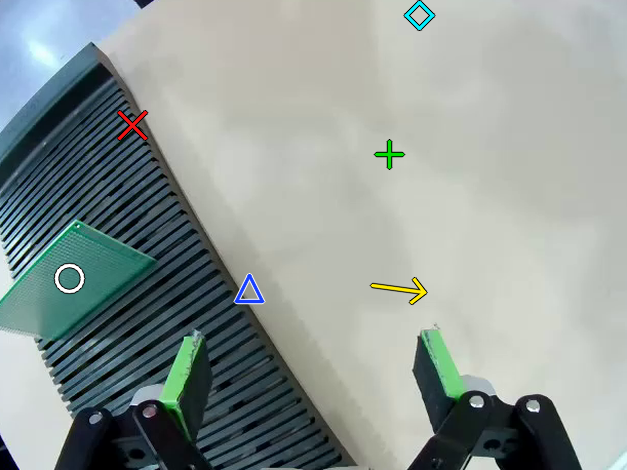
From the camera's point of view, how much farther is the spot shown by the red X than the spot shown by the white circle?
~2.3 inches

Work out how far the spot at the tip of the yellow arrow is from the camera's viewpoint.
~9.4 inches

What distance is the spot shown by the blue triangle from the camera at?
~9.9 inches

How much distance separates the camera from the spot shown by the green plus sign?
~10.1 inches

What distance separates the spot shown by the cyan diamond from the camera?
~10.6 inches

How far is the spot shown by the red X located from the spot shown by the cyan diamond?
~10.0 inches

